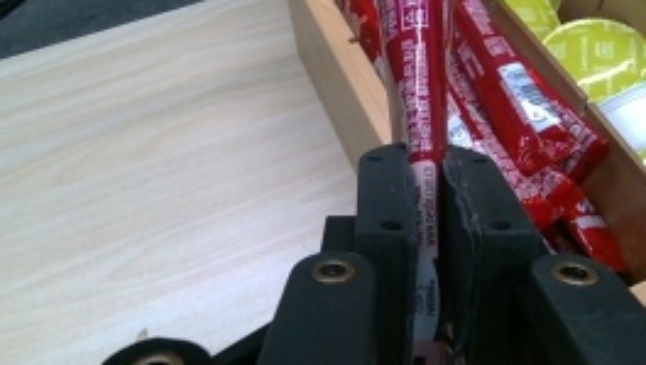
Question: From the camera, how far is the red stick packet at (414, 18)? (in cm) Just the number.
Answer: 10.3

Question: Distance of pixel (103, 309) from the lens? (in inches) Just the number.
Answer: 10.1

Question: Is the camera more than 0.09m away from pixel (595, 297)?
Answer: nope

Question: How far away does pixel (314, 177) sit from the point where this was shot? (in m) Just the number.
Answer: 0.280

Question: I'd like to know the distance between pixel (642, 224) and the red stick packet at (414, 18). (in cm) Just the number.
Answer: 13.7

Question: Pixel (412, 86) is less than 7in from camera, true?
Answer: yep

